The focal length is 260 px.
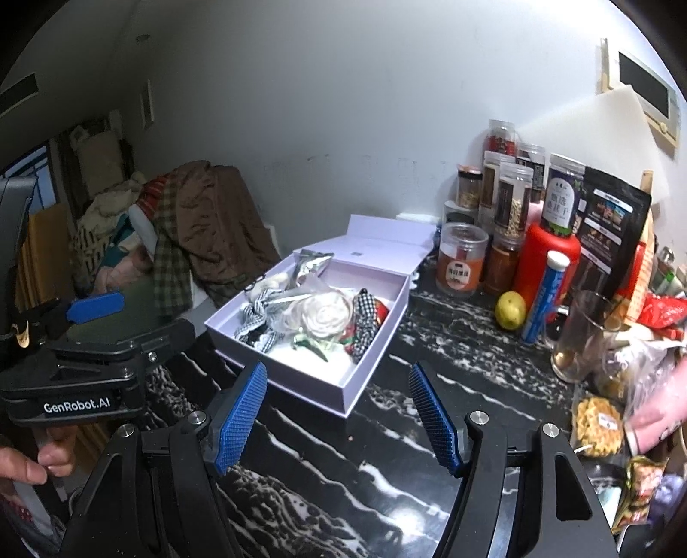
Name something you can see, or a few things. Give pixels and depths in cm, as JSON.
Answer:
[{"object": "box", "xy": [352, 389], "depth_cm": 27.3}]

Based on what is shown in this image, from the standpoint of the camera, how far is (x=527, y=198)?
31.7cm

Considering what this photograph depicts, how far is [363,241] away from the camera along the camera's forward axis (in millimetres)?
594

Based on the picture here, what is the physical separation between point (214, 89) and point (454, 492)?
1.393m

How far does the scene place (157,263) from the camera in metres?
0.683

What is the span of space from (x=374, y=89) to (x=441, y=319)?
22.37 inches

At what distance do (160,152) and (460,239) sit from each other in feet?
6.391

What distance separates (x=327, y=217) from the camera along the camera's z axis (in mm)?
831

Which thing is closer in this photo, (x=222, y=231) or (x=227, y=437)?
(x=227, y=437)

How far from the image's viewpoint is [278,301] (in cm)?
35.5

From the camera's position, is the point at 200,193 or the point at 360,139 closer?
the point at 360,139

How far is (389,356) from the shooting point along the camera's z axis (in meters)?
0.346

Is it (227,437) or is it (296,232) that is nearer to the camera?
(227,437)

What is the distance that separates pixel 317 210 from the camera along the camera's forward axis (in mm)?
842

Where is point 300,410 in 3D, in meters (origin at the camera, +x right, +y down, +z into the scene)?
(-0.045, 0.137, 0.286)

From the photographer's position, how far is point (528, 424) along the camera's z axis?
227mm

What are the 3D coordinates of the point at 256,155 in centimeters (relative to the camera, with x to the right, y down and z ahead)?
(-30.8, -51.7, 86.1)

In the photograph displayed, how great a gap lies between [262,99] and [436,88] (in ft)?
1.954
